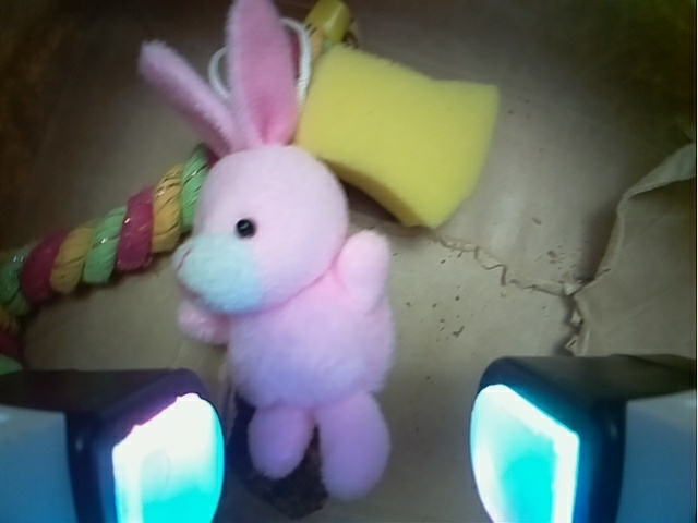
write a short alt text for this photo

a soft toy and some other odds and ends lie on torn cardboard between two glowing gripper fingers.

Tell which is farther away: the spot at <633, 292> or the yellow sponge block at <397, 137>.

the spot at <633, 292>

How far is the spot at <19, 101> from where the picture was taken?

about 4.1 inches

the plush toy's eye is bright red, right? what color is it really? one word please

black

Along the viewing direction, how far away is the spot at <567, 262>?

about 4.8 inches

What's farther from the viewpoint: the pink plush bunny at <289, 316> or the spot at <615, 171>?

the spot at <615, 171>

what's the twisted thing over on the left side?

it's a rope-like twist in green, red and yellow with sparkly threads.

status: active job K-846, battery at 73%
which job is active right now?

the active job is K-846.

